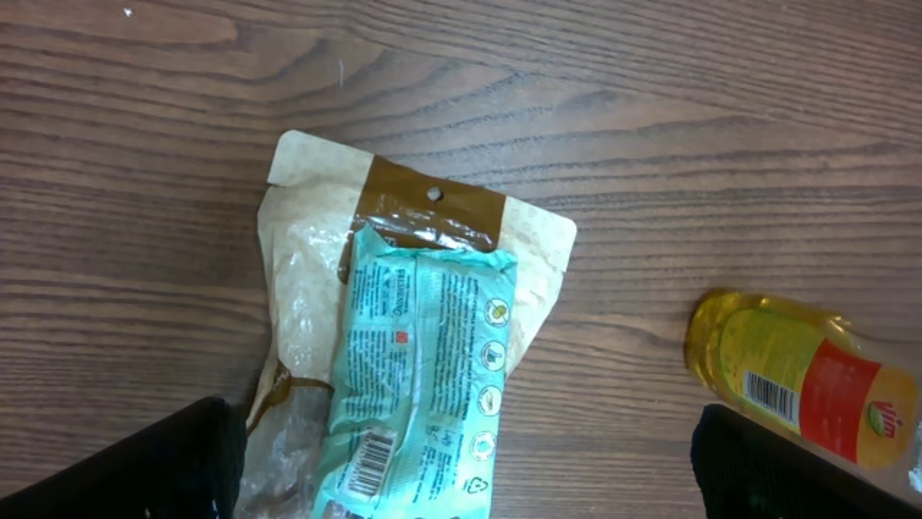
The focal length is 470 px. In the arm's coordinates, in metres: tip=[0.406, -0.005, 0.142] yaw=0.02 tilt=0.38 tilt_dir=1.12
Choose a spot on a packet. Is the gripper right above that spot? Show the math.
Packet: at (419, 362)
Where the gripper would land: (415, 309)
Offset right in the image ≈ 0.002 m
Offset up in the image ≈ -0.022 m
Image right, in the arm's axes = (cos(yaw), sin(yaw)) = (cos(0.02), sin(0.02)) = (1.000, 0.020)
Image up, in the arm's axes = (-sin(yaw), cos(yaw)) = (-0.020, 1.000)
Move = offset right * image right + offset up * image up = 0.002 * (1.000, 0.020) + (-0.022) * (-0.020, 1.000) = (0.002, -0.022) m
New position = tip + move = (0.406, -0.005) + (0.002, -0.022) = (0.408, -0.027) m
Length of the move = sqrt(0.002^2 + (-0.022)^2) = 0.022 m
Lined up (within 0.02 m)? 0.022 >= 0.02, so no
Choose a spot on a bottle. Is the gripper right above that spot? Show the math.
Bottle: at (800, 381)
Where the gripper would land: (415, 309)
Offset right in the image ≈ 0.174 m
Offset up in the image ≈ -0.034 m
Image right, in the arm's axes = (cos(yaw), sin(yaw)) = (cos(0.02), sin(0.02)) = (1.000, 0.020)
Image up, in the arm's axes = (-sin(yaw), cos(yaw)) = (-0.020, 1.000)
Move = offset right * image right + offset up * image up = 0.174 * (1.000, 0.020) + (-0.034) * (-0.020, 1.000) = (0.175, -0.031) m
New position = tip + move = (0.406, -0.005) + (0.175, -0.031) = (0.581, -0.036) m
Length of the move = sqrt(0.175^2 + (-0.031)^2) = 0.178 m
Lined up (within 0.02 m)? 0.178 >= 0.02, so no
